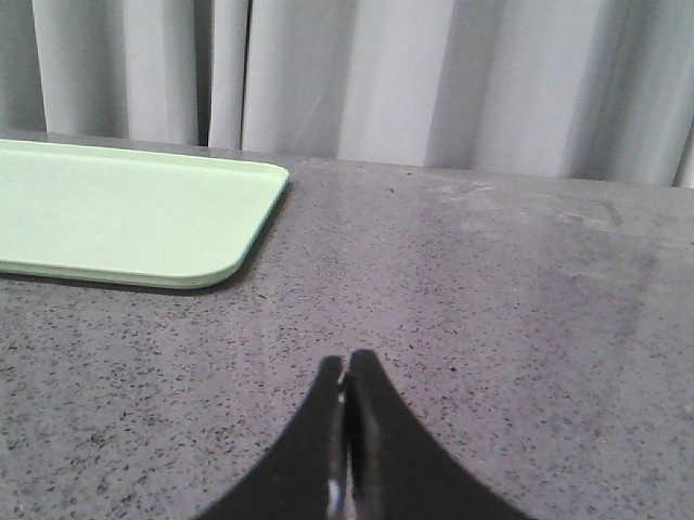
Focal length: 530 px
Does aligning the hand with the tray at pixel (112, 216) involve moving right?
=> no
Give the along-axis distance from the fingertip plane to the tray. Roughly is fine.
=> 31 cm
